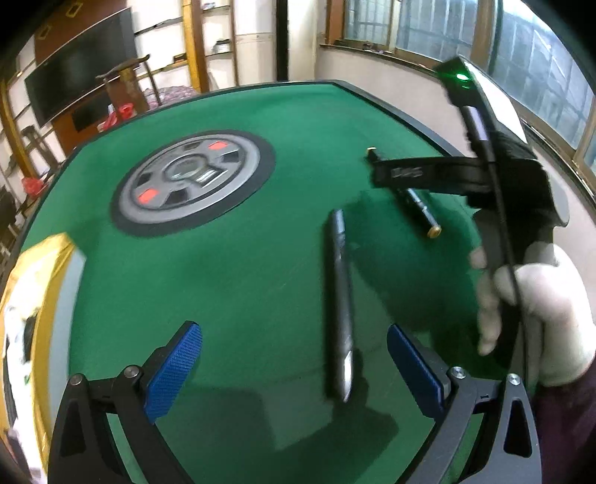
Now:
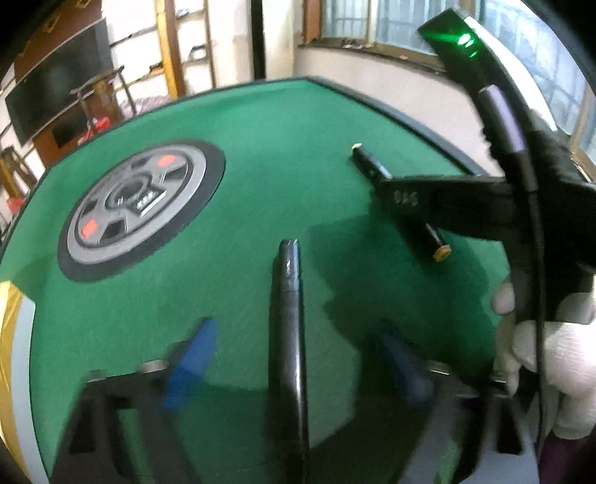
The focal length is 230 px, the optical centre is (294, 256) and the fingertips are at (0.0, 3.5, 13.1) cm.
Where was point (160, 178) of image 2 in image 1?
[217, 159]
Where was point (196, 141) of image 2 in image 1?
[241, 132]
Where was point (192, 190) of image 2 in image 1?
[250, 172]
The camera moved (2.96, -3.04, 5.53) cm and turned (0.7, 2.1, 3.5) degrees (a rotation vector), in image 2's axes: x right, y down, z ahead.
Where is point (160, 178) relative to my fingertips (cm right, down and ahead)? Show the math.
In image 1: (217, 159)
Lens distortion: too large to triangulate
Depth: about 21.5 cm
Right of the camera: about -15.0 cm
Down from the camera: about -8.8 cm
Offset = (right, down, depth) - fingertips = (-15.0, -8.8, 21.5) - (0.0, 3.5, 13.1) = (-15.0, -12.3, 8.4) cm
Between the fingers? no
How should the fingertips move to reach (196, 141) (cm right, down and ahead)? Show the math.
In image 1: (241, 132)
Lens distortion: too large to triangulate
Depth: about 26.4 cm
Right of the camera: about -13.3 cm
Down from the camera: about -15.7 cm
Offset = (right, down, depth) - fingertips = (-13.3, -15.7, 26.4) - (0.0, 3.5, 13.1) = (-13.3, -19.2, 13.3) cm
Between the fingers? no
